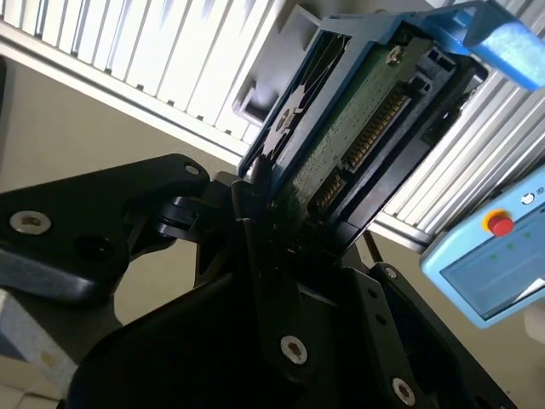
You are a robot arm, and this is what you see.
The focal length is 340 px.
camera range gap the pale blue pendant near (481, 264) over the spot at pixel (227, 70): 10.1 centimetres
the spot at pixel (119, 271)–the pale blue pendant near (481, 264) distance: 56.6 centimetres
the disk near (358, 128) vs the spot at pixel (174, 112) farther: The spot at pixel (174, 112)
